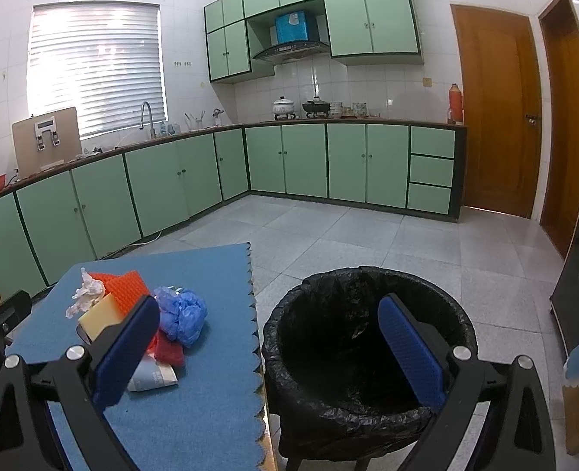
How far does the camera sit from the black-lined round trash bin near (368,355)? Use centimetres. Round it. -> 49
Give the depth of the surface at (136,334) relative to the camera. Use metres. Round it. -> 0.08
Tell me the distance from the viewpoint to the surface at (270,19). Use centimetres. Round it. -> 207
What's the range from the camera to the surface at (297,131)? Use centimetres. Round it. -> 222
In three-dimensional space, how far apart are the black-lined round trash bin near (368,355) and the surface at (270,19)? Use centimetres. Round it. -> 294
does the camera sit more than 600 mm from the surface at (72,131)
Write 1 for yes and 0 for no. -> 1
